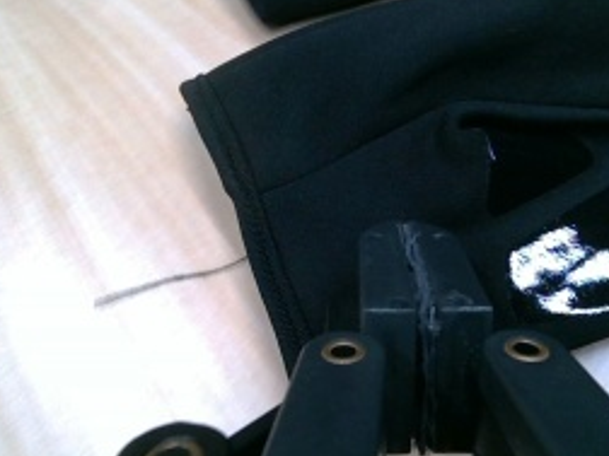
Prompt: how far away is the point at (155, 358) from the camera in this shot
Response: About 11.7 cm.

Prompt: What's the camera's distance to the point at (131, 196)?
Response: Around 13.6 cm.

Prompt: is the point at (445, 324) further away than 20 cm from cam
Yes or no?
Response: no

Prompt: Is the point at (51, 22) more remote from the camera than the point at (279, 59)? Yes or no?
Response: yes

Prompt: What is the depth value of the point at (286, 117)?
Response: 11.3 cm or so.

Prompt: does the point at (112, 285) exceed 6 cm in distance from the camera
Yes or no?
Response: yes

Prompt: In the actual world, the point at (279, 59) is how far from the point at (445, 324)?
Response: Just about 7.1 cm.

